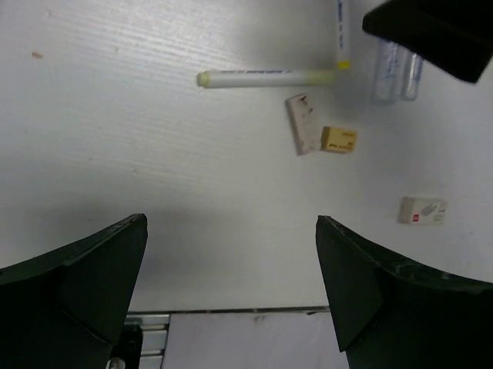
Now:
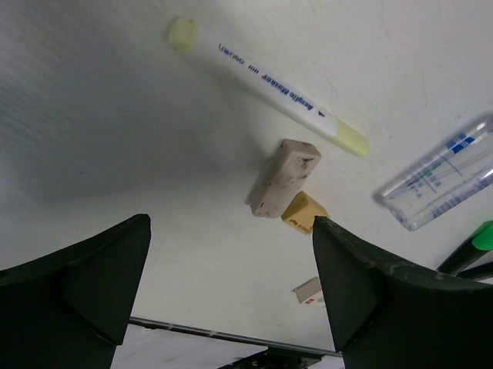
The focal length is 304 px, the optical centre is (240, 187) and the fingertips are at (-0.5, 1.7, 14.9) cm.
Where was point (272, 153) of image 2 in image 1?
[285, 111]
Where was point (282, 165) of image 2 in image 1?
[293, 112]
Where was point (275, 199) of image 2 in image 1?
[307, 135]
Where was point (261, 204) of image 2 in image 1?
[302, 143]
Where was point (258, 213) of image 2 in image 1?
[305, 151]
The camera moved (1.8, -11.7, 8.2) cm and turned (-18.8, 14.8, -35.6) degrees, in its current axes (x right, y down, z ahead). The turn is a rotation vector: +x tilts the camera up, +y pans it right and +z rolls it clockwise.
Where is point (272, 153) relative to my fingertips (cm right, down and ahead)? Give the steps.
In image 1: (285, 111)
Lens distortion: small
With the camera's turn undone = (285, 111) rotated by (18.8, -14.8, 35.6) degrees = (283, 24)
Parallax in y = 24 - 153 = -129 px
Pixels from centre = 24 - 187 = -163 px
Depth = (focal length · move down - pixels from centre · move ahead) / parallax = (304 · (-11.7) - (-163) · 8.2) / (-129) = (-3556.8 - (-1336.6)) / (-129) = -2220.2 / (-129) = 17.2 cm
Right of the camera = (x - centre x) · depth / focal length = (272 - 240) · 17.2 / 304 = 1.8 cm
Down from the camera = (y - centre y) · depth / focal length = (153 - 187) · 17.2 / 304 = -1.9 cm
From the fingertips = (right, down, depth) - fingertips = (1.8, -1.9, 17.2) - (-0.5, 1.7, 14.9) = (2.3, -3.6, 2.3) cm
Is that point where the fingertips would close? no
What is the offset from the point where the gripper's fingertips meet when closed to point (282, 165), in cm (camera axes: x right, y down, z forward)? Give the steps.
In image 1: (293, 112)
Lens distortion: small
With the camera's turn undone = (293, 112) rotated by (18.8, -14.8, 35.6) degrees = (289, 31)
Parallax in y = 31 - 165 = -134 px
Pixels from centre = 31 - 187 = -156 px
Depth = (focal length · move down - pixels from centre · move ahead) / parallax = (304 · (-11.7) - (-156) · 8.2) / (-134) = (-3556.8 - (-1279.2)) / (-134) = -2277.6 / (-134) = 17.0 cm
Right of the camera = (x - centre x) · depth / focal length = (282 - 240) · 17.0 / 304 = 2.3 cm
Down from the camera = (y - centre y) · depth / focal length = (165 - 187) · 17.0 / 304 = -1.2 cm
From the fingertips = (right, down, depth) - fingertips = (2.3, -1.2, 17.0) - (-0.5, 1.7, 14.9) = (2.8, -2.9, 2.1) cm
Is that point where the fingertips would close? no
